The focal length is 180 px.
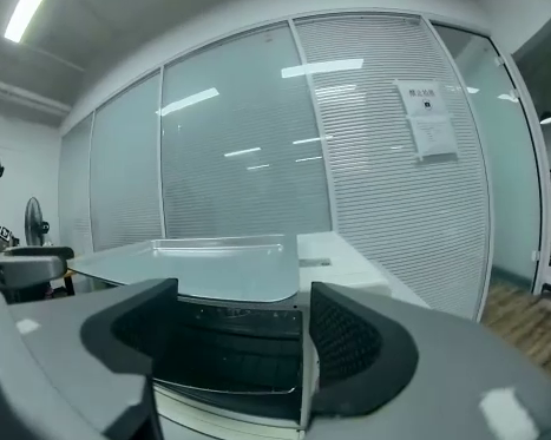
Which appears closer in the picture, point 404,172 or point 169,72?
point 404,172

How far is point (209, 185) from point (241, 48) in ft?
3.23

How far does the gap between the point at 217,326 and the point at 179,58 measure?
67.82 inches

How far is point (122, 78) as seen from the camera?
1009mm

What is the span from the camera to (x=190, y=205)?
3.351 feet

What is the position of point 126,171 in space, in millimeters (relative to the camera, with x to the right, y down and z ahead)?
(-1180, -364, 1080)

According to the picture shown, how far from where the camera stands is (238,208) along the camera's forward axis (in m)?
0.98

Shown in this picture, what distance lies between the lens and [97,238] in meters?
1.21

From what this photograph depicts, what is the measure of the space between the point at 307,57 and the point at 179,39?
3.752ft

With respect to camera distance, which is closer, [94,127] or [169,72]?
[169,72]

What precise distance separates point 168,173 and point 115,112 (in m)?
1.03

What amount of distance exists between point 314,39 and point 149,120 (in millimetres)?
1321

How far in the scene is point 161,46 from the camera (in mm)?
930

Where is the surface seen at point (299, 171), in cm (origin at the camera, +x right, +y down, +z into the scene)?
(12.8, -24.9, 91.0)

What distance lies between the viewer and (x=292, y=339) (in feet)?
1.22

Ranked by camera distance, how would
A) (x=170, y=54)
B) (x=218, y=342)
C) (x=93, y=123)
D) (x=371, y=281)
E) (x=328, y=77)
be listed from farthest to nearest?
(x=93, y=123), (x=170, y=54), (x=328, y=77), (x=218, y=342), (x=371, y=281)

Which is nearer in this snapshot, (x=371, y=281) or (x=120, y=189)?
(x=371, y=281)

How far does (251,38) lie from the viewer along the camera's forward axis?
0.85m

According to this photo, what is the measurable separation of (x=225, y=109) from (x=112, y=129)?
3.945 feet

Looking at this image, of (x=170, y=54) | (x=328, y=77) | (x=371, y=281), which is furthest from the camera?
(x=170, y=54)

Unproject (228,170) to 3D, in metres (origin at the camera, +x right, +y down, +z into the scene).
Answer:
(-0.267, -0.283, 0.963)

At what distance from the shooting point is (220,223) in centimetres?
100.5

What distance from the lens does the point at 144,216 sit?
1.09 meters
